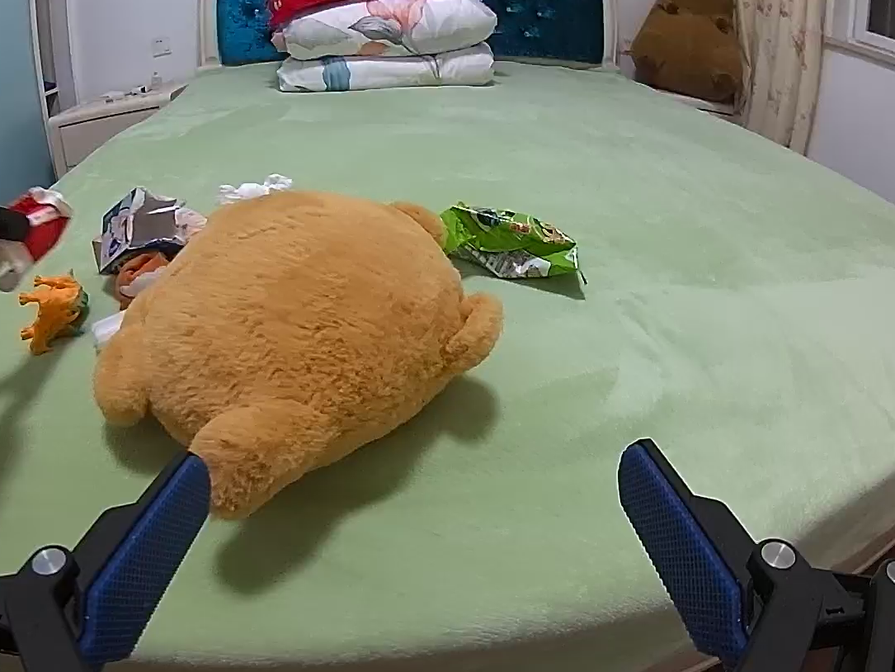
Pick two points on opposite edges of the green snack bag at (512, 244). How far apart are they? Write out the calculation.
Actual span ≈ 5.3 cm
Endpoints: (506, 279), (518, 213)
Span in pixels = √((518 - 506)² + (279 - 213)²) = 67 px
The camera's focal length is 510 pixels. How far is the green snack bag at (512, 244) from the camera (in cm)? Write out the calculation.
Depth = focal length · actual span / span in pixels = 510 · 5.3 / 67 = 40.3 cm
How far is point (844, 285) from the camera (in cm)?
40.4
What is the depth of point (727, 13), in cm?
169.4
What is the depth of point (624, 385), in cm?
28.6
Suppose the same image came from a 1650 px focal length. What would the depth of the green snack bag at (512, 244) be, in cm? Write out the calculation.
Depth = focal length · actual span / span in pixels = 1650 · 5.3 / 67 = 130.5 cm
